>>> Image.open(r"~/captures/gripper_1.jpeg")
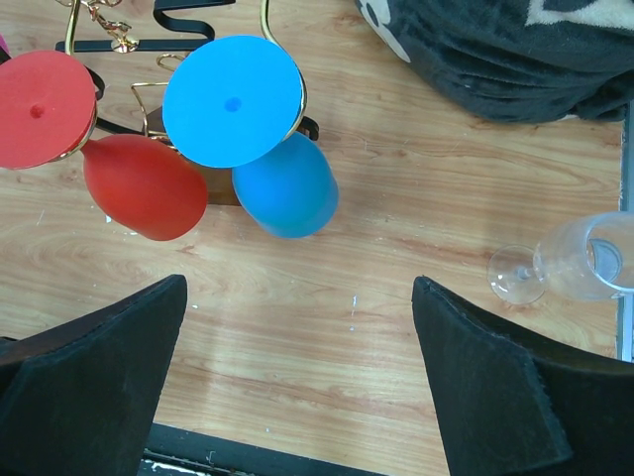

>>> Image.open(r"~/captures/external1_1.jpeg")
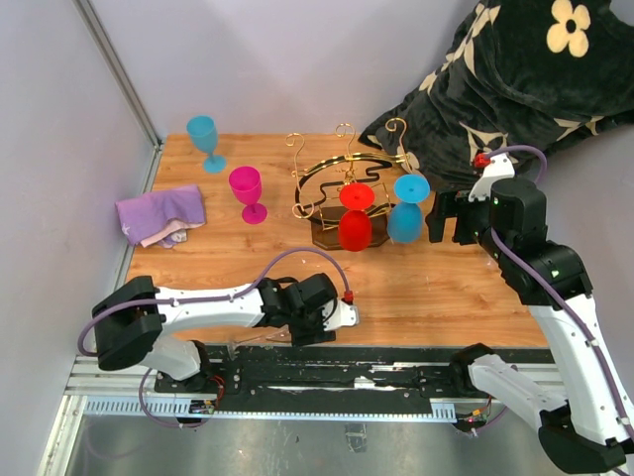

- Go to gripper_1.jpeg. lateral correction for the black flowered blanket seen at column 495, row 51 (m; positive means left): -0.167
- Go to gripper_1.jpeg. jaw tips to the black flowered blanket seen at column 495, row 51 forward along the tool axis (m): 0.262
